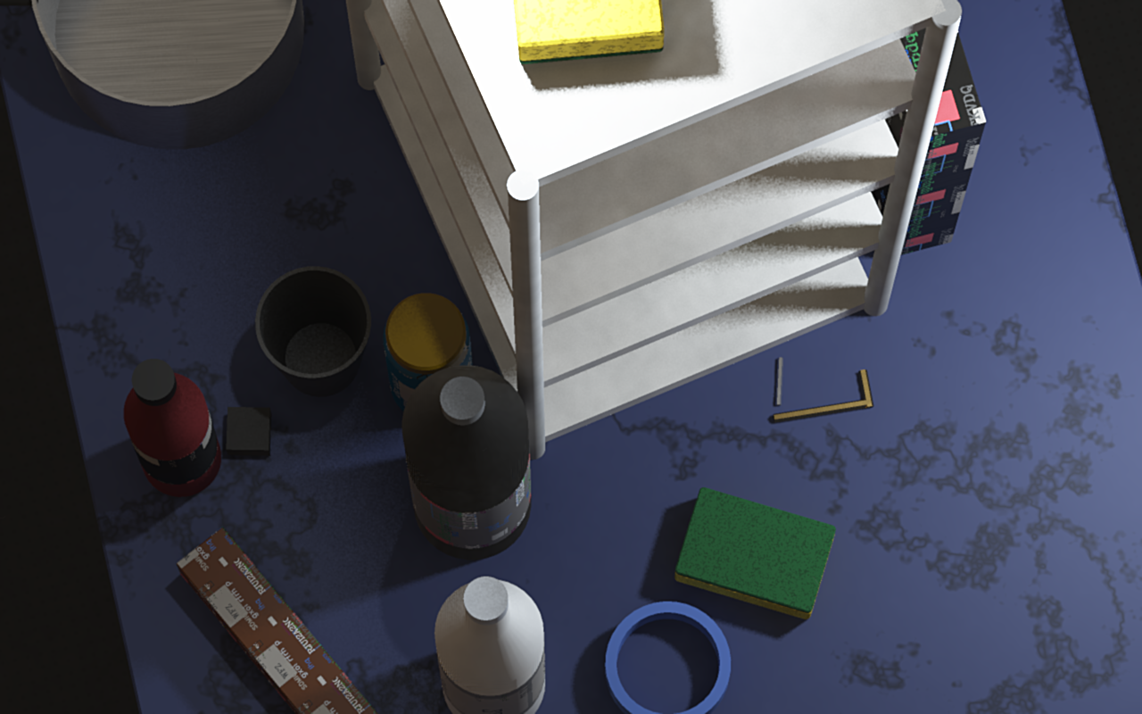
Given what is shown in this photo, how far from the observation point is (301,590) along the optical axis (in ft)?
10.81

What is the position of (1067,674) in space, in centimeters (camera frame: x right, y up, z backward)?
(36.7, -23.4, -327.7)

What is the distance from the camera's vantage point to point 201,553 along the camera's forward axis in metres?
3.26

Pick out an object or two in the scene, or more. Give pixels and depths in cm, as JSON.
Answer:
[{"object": "hex key", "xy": [835, 407], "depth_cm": 332.4}, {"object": "bottle", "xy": [468, 461], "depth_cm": 305.5}]

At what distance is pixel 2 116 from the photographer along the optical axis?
431.9cm

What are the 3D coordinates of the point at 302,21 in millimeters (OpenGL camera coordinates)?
(-205, 256, -3386)

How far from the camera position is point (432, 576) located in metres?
3.30

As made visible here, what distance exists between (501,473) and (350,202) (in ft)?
1.23

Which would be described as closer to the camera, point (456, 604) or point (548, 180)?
point (548, 180)

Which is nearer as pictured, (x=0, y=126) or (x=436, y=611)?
(x=436, y=611)

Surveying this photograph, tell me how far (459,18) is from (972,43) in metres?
0.79

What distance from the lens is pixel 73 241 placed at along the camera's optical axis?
11.036 feet

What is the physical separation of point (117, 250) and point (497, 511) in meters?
0.40

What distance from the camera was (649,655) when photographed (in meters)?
3.28

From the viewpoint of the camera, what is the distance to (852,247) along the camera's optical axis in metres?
3.18

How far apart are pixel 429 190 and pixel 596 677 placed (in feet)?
1.29

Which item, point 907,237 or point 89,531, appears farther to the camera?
point 89,531

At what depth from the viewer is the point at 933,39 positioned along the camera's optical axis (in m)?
2.74
